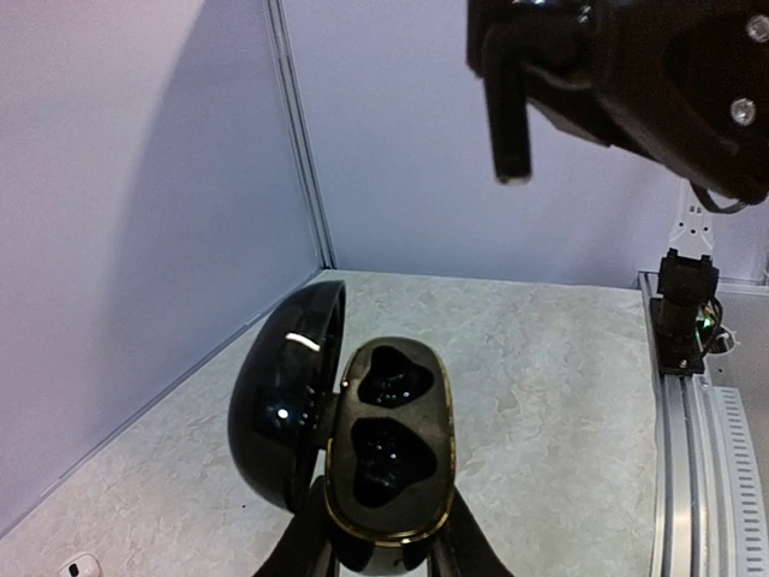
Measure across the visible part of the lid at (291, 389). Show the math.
Actual size ~ 1.8 cm
Endpoints: (238, 378), (327, 398)
Size in the image = sqrt((327 - 238)**2 + (398 - 378)**2) = 91 px
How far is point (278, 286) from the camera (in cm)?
90.2
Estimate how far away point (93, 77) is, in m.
0.473
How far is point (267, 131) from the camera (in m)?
0.833
